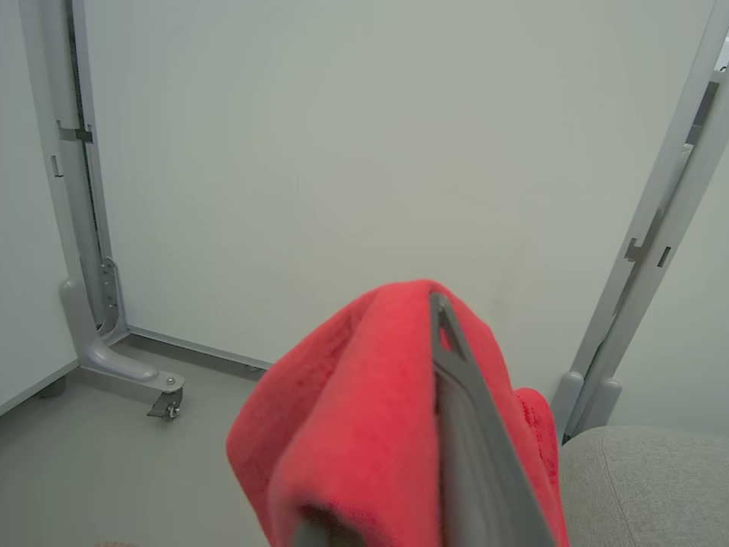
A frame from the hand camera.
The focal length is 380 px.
Could you check which is nearer to the camera, the surface at [1, 264] or the surface at [223, 384]?
a: the surface at [1, 264] b: the surface at [223, 384]
-> a
what is distance of the surface at [142, 222] to the camera
a: 78.1 centimeters b: 112.1 centimeters
-> a
Work out how far the surface at [94, 25] is from the camera's viewpoint.
a: 252.3 centimeters b: 128.2 centimeters c: 65.1 centimeters
-> c
What's the camera's distance to the surface at [424, 197]?
a: 225.0 centimeters b: 31.8 centimeters c: 117.2 centimeters d: 61.1 centimeters
-> d
